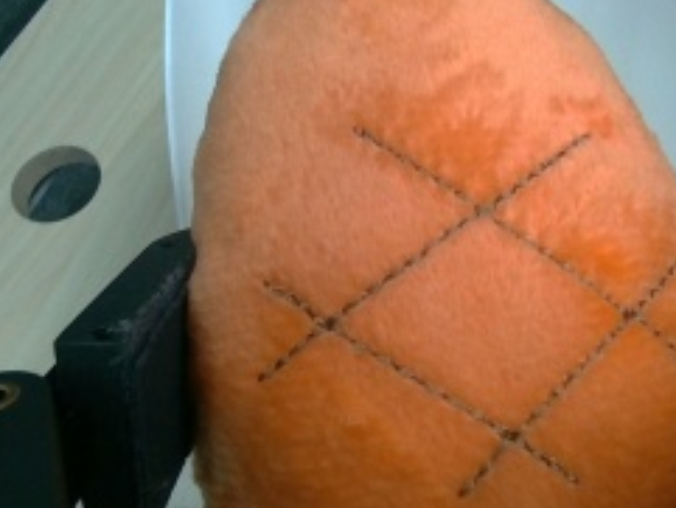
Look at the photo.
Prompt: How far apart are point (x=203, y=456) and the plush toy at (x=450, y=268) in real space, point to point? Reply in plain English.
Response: Approximately 0.040 meters.

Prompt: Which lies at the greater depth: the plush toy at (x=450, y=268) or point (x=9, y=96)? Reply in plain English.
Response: Point (x=9, y=96) is more distant.

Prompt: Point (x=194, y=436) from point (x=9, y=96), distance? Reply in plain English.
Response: 0.360 meters or so.

